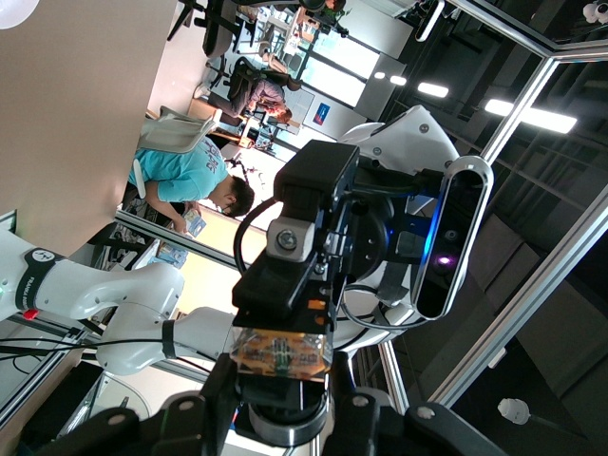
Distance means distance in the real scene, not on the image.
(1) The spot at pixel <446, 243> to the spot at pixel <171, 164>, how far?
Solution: 222.4 cm.
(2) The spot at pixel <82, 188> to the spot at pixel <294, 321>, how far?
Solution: 116.4 cm.
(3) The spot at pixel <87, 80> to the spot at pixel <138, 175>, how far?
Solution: 132.7 cm.
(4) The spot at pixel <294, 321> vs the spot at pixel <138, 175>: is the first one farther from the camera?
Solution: No.
